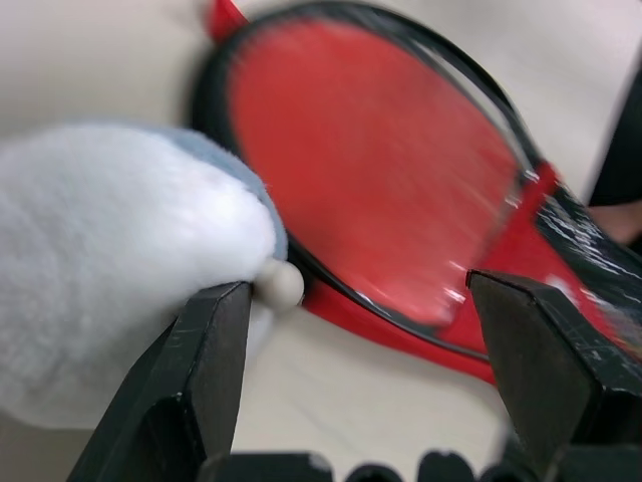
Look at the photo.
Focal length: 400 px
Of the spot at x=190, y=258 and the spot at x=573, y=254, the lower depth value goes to the spot at x=190, y=258.
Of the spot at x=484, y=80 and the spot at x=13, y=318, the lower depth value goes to the spot at x=13, y=318.
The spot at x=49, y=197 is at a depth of 3 in.
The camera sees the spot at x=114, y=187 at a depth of 3 in.
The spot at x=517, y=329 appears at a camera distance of 3 in.
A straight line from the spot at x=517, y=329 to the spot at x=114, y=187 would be 3 in long.
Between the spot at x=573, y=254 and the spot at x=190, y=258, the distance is 8 in.
